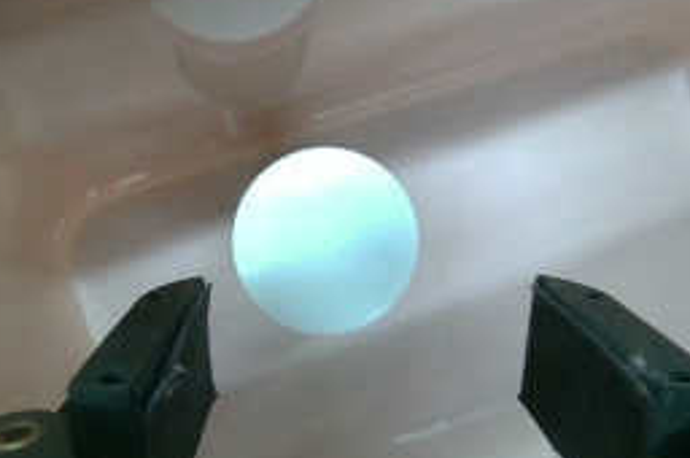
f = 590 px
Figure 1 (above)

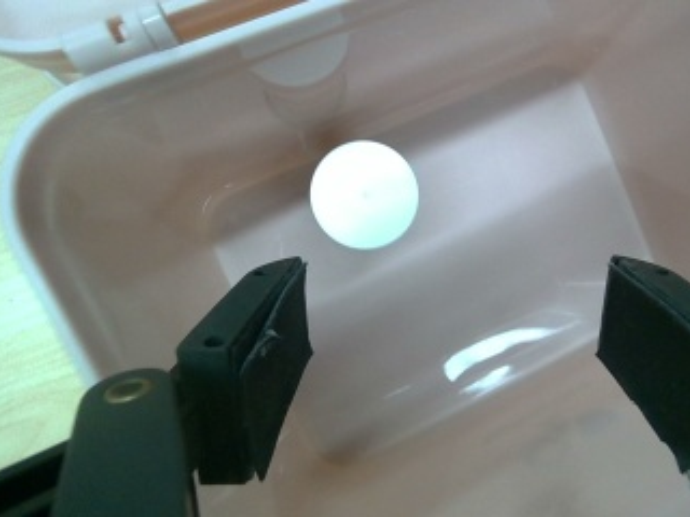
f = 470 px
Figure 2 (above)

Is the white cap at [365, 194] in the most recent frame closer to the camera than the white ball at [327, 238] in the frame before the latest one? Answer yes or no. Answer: no
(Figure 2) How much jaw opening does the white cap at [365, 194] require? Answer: approximately 3.9 cm
